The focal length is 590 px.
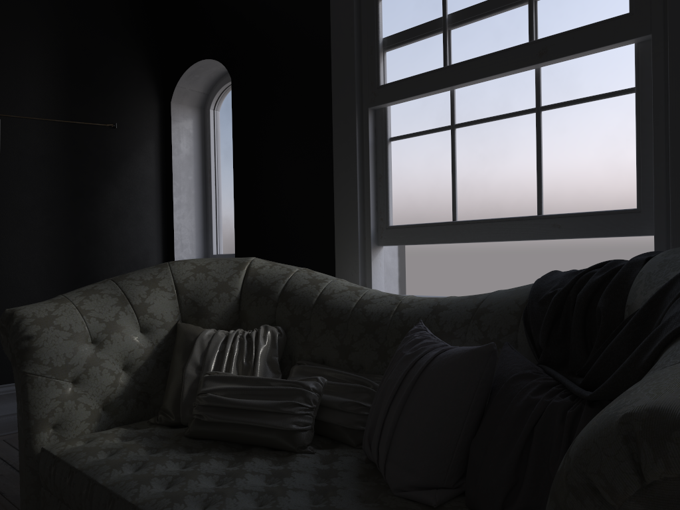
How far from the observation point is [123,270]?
4503mm

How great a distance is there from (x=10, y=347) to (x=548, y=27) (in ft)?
8.38

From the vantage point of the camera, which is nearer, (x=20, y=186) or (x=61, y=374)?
(x=61, y=374)

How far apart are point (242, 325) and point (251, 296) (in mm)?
148

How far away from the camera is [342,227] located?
3179 millimetres

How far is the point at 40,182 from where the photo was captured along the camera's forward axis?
4078 mm

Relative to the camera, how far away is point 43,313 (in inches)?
95.7

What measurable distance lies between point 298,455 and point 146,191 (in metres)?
3.23

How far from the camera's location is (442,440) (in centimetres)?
160

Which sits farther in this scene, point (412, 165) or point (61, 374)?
point (412, 165)

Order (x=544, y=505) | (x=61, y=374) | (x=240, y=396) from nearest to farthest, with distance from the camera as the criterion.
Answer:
(x=544, y=505) < (x=240, y=396) < (x=61, y=374)

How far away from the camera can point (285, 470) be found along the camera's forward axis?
6.09ft

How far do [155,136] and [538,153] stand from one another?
3.24 m

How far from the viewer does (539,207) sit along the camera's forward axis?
2.49 meters

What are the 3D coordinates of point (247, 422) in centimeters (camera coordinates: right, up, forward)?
(-32, -54, 206)

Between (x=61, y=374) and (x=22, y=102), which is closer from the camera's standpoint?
(x=61, y=374)

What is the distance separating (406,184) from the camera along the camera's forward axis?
300cm

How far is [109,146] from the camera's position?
4428 mm

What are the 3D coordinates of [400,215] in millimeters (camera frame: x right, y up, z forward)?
(313, 264, 3034)

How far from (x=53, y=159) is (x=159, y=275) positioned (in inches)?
77.6

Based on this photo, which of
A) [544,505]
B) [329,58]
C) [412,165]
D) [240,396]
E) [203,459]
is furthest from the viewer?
[329,58]

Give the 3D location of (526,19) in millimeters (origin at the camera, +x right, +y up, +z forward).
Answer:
(782, 1037, 2470)

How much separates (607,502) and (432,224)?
221cm
